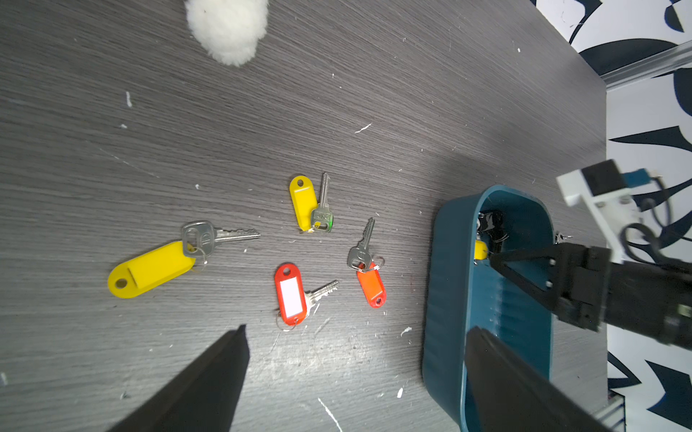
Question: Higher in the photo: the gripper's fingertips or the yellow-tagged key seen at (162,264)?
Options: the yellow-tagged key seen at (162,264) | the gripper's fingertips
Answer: the yellow-tagged key seen at (162,264)

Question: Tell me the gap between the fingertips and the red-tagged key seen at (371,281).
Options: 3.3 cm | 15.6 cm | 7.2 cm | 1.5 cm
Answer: 15.6 cm

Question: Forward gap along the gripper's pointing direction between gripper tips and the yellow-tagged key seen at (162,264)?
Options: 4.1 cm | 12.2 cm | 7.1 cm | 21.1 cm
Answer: 7.1 cm

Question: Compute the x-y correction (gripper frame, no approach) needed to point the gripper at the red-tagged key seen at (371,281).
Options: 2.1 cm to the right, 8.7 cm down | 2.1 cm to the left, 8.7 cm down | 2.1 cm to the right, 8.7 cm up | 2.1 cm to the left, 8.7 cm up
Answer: 2.1 cm to the right, 8.7 cm down

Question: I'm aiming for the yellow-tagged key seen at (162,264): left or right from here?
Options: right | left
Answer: left

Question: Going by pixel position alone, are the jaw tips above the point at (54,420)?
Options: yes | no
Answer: yes

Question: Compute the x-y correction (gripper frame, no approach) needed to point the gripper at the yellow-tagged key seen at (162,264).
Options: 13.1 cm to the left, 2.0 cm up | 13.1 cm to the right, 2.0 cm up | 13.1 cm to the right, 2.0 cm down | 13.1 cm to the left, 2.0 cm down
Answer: 13.1 cm to the left, 2.0 cm down

